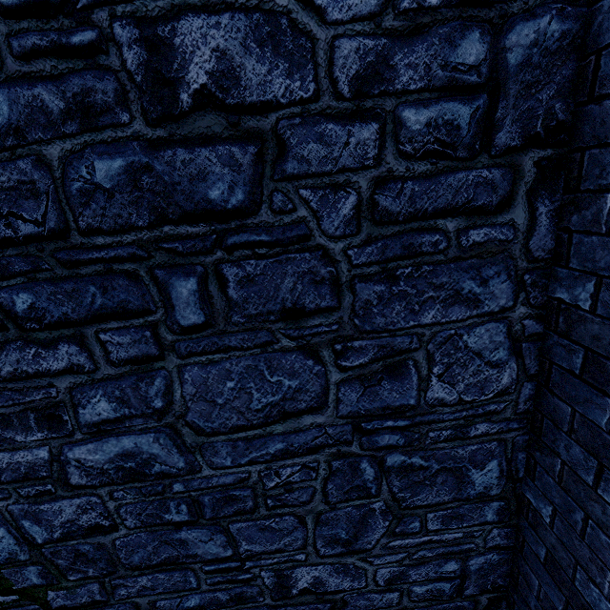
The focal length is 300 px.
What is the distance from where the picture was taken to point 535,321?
179 cm

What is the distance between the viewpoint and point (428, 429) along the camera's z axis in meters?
2.01

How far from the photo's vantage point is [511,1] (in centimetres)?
130

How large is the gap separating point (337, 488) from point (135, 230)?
2.08m

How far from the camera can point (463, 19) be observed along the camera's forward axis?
4.30ft

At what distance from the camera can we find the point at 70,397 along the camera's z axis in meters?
1.83

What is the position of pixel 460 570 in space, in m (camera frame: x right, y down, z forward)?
(1.27, 2.16, 2.48)

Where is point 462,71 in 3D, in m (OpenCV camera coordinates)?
(0.71, -1.05, 1.37)

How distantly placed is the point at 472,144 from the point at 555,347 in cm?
122

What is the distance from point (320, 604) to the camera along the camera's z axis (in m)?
2.55

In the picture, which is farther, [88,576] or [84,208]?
[88,576]

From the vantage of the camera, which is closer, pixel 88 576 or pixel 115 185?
pixel 115 185

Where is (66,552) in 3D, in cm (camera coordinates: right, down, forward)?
(-175, 181, 223)

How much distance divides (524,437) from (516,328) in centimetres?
84

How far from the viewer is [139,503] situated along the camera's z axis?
83.2 inches

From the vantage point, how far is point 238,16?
1.28 m

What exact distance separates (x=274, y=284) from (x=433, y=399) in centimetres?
124

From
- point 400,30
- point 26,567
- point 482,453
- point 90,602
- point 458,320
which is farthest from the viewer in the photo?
point 90,602

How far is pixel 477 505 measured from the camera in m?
2.25

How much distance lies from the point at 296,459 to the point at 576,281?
191 cm

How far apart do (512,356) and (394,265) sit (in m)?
0.97

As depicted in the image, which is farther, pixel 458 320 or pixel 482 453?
pixel 482 453

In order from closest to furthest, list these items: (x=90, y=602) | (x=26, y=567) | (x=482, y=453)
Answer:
(x=482, y=453) → (x=26, y=567) → (x=90, y=602)
